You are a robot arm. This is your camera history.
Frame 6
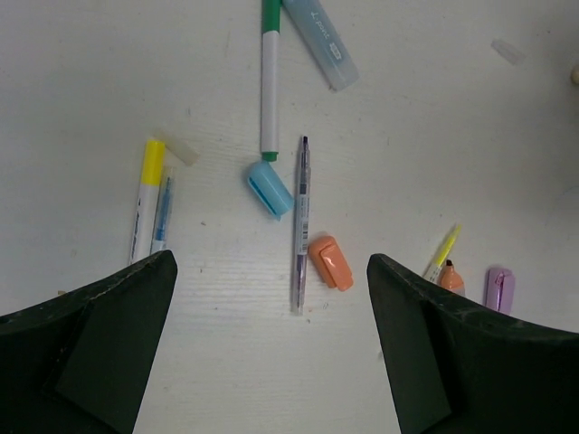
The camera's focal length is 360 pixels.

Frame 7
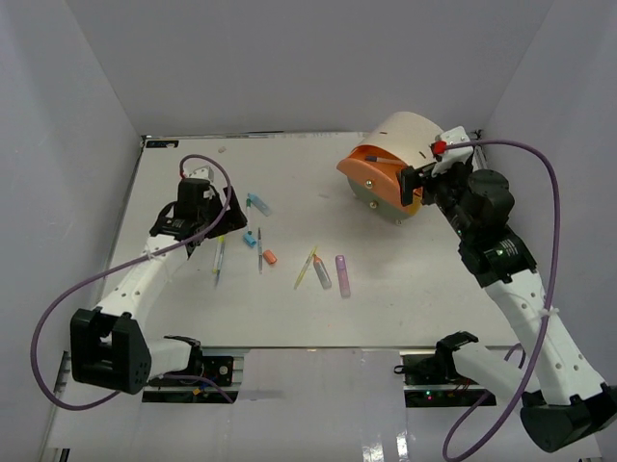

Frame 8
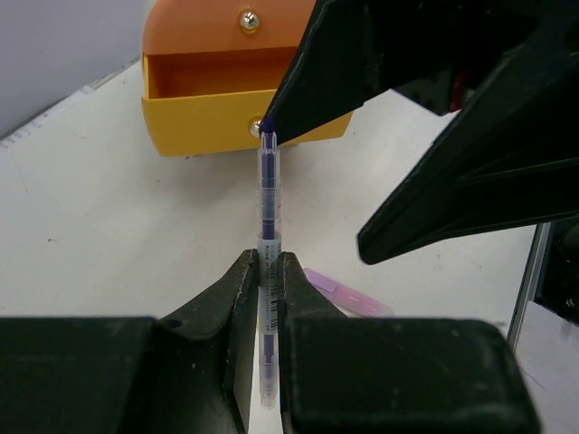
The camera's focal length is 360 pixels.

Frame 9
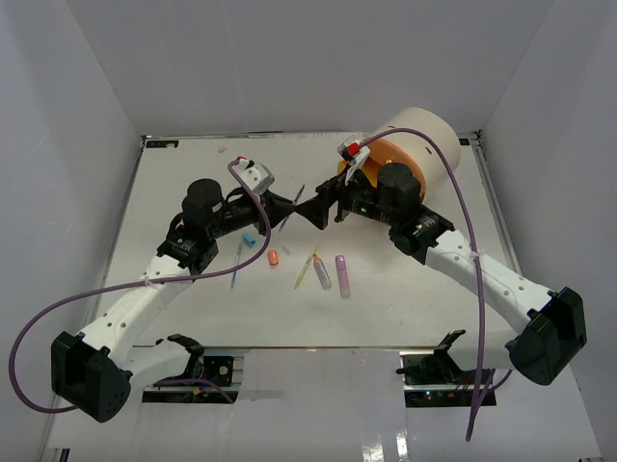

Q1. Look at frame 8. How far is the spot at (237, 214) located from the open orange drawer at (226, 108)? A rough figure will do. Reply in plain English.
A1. A string stretched from the spot at (237, 214) to the open orange drawer at (226, 108) would measure 16 cm.

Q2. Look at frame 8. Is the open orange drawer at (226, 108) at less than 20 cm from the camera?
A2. No

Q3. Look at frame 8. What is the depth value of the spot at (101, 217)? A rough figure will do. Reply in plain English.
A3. From where the picture was taken, the spot at (101, 217) is about 46 cm away.

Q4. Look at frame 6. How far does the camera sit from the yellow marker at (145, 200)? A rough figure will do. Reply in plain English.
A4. The camera sees the yellow marker at (145, 200) at a depth of 24 cm.

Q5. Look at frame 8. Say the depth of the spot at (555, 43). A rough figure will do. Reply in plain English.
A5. Along the camera's viewing axis, the spot at (555, 43) is 8 cm out.

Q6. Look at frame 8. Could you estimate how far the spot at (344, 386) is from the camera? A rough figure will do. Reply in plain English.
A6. The spot at (344, 386) appears at a camera distance of 3 cm.

